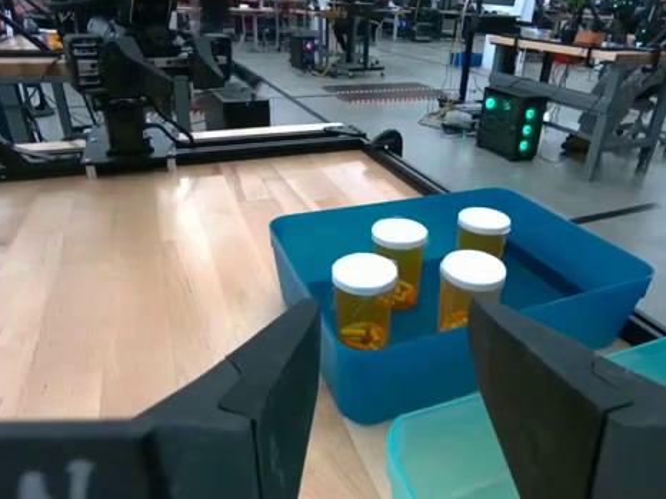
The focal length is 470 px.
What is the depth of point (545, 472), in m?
0.076
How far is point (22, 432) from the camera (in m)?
0.035
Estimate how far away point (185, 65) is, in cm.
53.5
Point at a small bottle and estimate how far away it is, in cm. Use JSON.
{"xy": [365, 272], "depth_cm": 32.1}
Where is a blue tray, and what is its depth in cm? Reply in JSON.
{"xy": [549, 285], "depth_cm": 43.5}
